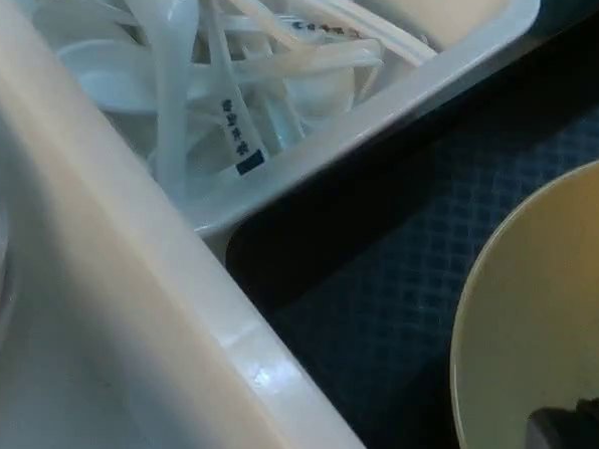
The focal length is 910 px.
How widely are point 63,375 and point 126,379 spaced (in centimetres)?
5.2

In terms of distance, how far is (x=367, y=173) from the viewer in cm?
48.3

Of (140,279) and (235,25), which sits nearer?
(140,279)

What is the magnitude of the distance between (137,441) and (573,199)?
0.702ft

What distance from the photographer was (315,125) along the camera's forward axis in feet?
1.493

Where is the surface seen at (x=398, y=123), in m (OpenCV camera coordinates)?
(0.042, -0.044, 0.394)

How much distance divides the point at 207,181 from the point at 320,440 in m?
0.186

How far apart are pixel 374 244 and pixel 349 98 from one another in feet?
0.245

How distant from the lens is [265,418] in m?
0.272

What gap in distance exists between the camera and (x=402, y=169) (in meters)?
0.485

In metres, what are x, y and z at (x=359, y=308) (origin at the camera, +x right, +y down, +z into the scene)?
(0.029, 0.041, 0.443)

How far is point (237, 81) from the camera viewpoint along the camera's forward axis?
1.497 ft

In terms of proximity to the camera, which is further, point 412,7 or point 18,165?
point 412,7

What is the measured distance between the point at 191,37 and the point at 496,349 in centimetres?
21.4

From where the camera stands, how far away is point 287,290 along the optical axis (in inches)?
17.46

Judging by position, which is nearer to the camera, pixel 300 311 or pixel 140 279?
pixel 140 279

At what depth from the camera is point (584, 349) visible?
42.1cm

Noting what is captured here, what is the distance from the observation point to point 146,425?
379mm

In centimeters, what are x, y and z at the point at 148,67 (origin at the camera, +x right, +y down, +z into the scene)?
(-7.4, -7.7, 44.4)

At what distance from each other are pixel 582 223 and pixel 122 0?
0.244m

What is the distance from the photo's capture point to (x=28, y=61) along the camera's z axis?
330 millimetres
